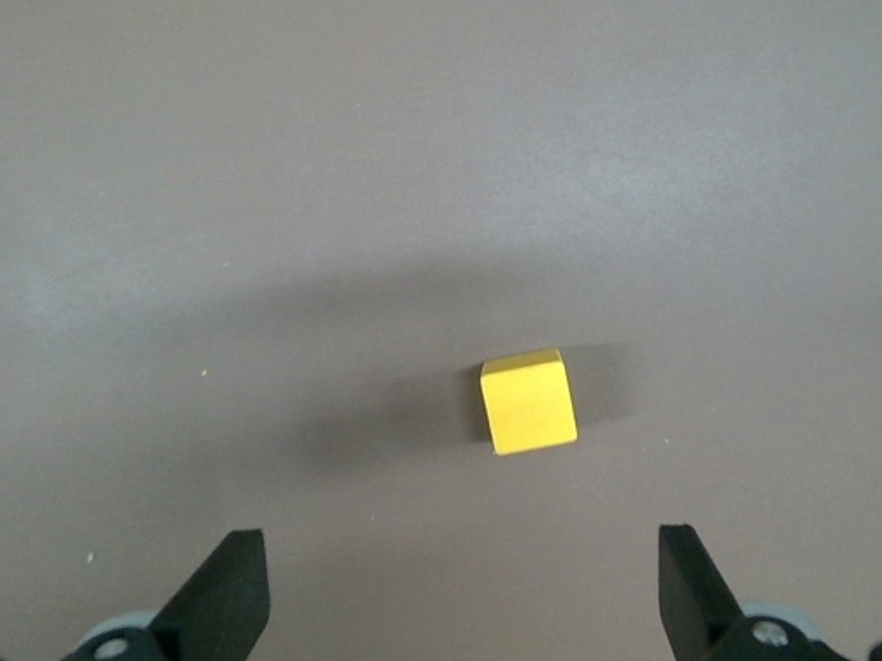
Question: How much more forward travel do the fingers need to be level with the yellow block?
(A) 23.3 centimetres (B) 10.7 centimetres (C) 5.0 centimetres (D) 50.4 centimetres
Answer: A

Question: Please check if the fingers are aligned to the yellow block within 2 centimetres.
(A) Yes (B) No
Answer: B

